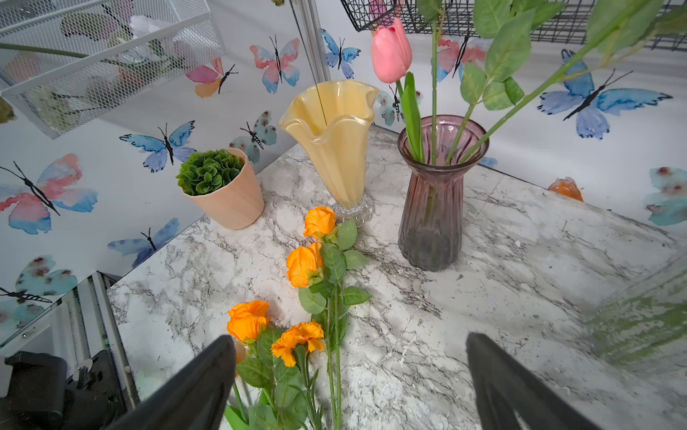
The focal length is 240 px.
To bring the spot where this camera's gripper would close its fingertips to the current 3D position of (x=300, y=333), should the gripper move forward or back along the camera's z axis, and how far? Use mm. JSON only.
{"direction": "forward", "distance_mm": 228}

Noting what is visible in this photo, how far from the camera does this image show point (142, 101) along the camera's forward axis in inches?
19.20

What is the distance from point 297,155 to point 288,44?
272 mm

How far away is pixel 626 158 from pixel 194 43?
69.7cm

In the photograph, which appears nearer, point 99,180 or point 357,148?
point 357,148

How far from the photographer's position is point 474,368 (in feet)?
0.310

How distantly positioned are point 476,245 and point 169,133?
675 mm

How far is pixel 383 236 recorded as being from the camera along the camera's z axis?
467 millimetres

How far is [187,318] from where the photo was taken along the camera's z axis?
1.412 feet

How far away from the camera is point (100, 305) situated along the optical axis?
0.477 metres

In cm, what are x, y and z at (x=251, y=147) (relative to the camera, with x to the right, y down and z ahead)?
(-26.8, -17.4, 68.4)

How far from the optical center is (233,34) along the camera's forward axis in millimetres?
546

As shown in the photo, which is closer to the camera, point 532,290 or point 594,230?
point 532,290

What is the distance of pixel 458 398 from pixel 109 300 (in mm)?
650

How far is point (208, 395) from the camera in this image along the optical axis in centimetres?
8.1

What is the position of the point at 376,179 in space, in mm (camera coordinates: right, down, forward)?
(73, -75, 567)

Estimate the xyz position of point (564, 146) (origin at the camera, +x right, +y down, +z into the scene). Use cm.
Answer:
(39.1, -11.2, 42.9)

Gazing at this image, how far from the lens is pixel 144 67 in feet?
1.121

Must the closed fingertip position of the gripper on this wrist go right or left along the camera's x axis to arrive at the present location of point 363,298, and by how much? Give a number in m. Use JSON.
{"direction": "right", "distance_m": 0.027}

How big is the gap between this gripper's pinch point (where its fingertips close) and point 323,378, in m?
0.300

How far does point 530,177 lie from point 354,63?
0.485m

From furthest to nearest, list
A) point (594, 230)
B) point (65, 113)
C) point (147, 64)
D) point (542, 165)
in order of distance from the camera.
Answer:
point (542, 165), point (594, 230), point (147, 64), point (65, 113)

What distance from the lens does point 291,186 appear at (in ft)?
1.954

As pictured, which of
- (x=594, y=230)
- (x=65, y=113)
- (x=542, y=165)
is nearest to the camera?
(x=65, y=113)

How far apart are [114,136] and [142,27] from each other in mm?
256

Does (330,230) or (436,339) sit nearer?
(436,339)

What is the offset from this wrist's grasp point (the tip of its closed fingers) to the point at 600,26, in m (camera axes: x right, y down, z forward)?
(0.172, -0.169, 0.067)
